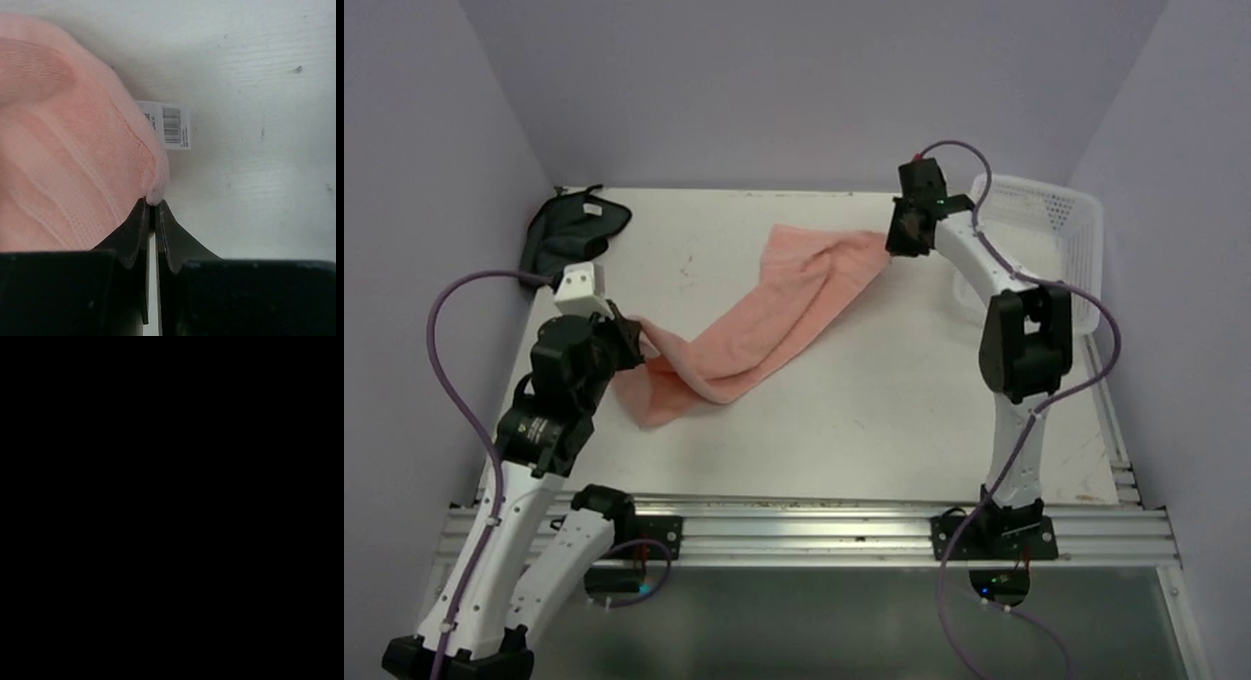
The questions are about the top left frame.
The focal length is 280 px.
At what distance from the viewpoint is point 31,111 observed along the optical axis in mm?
182

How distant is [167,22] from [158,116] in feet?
0.182

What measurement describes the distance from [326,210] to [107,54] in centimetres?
17.9

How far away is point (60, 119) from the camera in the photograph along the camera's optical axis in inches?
7.19

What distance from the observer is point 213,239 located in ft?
0.676

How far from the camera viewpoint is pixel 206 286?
0.104 ft

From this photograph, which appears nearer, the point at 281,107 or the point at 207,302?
the point at 207,302

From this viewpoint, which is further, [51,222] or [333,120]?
[51,222]

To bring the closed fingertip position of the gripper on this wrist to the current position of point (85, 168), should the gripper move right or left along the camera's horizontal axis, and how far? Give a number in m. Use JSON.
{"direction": "left", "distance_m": 0.050}

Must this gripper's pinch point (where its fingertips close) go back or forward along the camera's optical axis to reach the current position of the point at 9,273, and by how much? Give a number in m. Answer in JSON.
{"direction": "back", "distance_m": 0.117}

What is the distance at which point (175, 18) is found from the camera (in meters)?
0.165

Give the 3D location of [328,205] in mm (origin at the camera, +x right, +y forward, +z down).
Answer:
(108, 190, 26)

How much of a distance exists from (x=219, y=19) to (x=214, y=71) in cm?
2.9

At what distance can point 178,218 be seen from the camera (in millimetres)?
204

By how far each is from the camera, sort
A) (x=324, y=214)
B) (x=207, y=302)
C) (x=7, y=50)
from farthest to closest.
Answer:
(x=324, y=214)
(x=7, y=50)
(x=207, y=302)

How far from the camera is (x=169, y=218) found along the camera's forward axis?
0.373 ft

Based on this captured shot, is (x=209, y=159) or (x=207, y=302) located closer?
(x=207, y=302)

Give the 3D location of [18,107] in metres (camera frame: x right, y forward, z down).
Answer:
(-0.100, 0.180, -0.040)

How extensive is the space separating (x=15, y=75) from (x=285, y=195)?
189mm

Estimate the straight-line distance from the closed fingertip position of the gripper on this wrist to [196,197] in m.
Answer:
0.057

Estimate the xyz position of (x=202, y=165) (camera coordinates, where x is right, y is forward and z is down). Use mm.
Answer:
(23, 190, -2)

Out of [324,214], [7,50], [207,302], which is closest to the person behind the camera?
[207,302]

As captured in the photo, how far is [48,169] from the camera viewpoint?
19.5 cm

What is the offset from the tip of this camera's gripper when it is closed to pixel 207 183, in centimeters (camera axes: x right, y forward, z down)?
(3.6, 4.5, -0.9)

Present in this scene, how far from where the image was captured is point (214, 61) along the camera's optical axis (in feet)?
0.559

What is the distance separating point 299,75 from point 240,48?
0.128ft

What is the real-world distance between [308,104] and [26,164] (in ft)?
0.641
